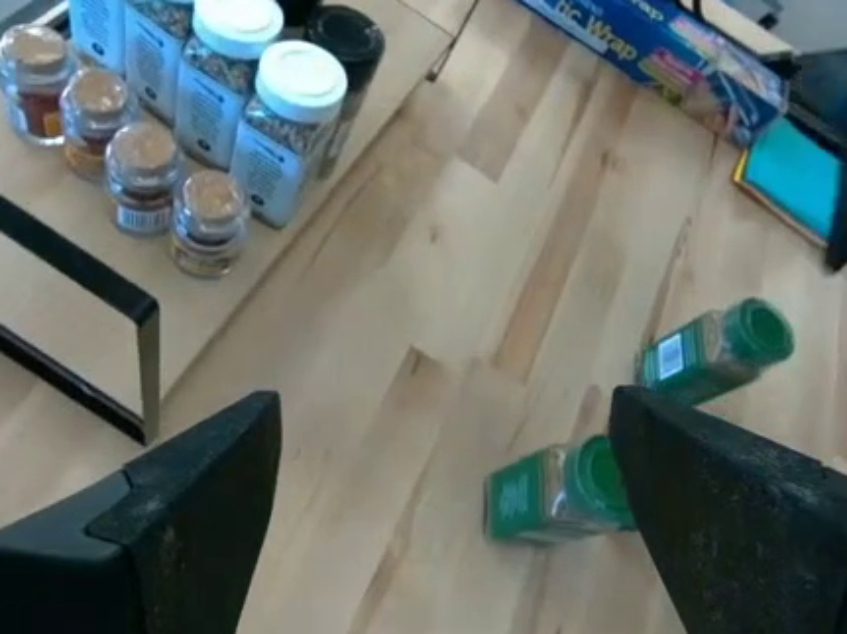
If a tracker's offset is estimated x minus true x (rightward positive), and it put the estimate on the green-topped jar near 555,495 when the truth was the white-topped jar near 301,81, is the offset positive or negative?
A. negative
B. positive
B.

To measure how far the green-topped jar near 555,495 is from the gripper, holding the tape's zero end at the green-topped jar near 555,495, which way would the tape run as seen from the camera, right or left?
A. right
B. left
B.

